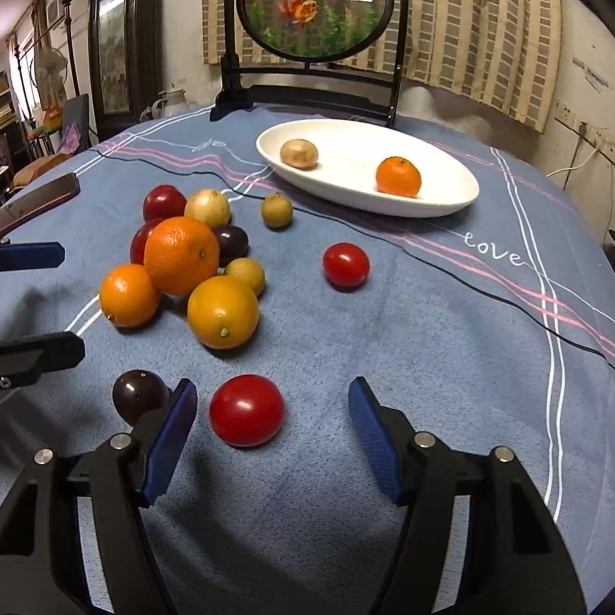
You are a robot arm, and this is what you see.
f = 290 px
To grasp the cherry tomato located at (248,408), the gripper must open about 0.03 m.
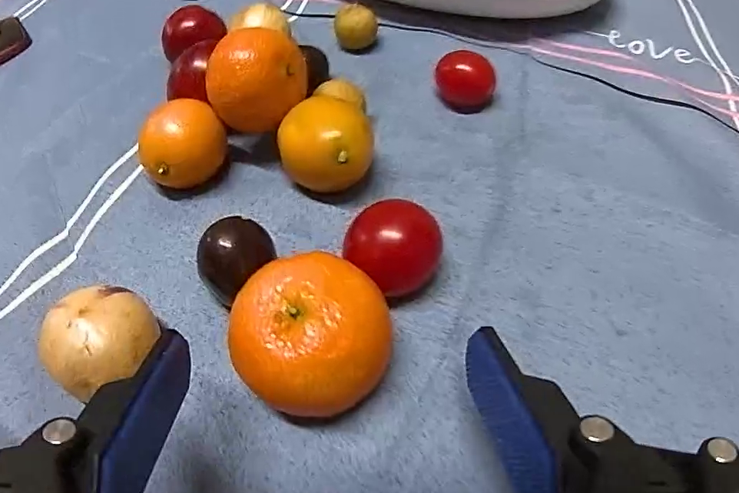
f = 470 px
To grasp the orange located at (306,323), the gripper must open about 0.04 m.
